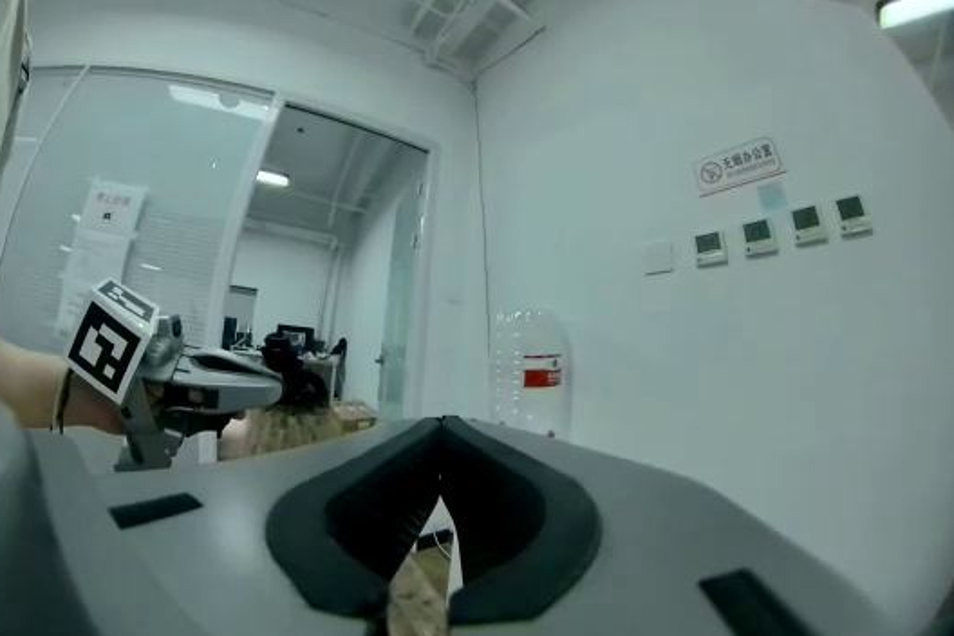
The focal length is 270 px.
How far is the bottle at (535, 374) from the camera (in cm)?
90.5
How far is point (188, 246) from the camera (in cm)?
94.3
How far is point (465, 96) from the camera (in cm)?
179.2
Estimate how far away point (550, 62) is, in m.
1.162
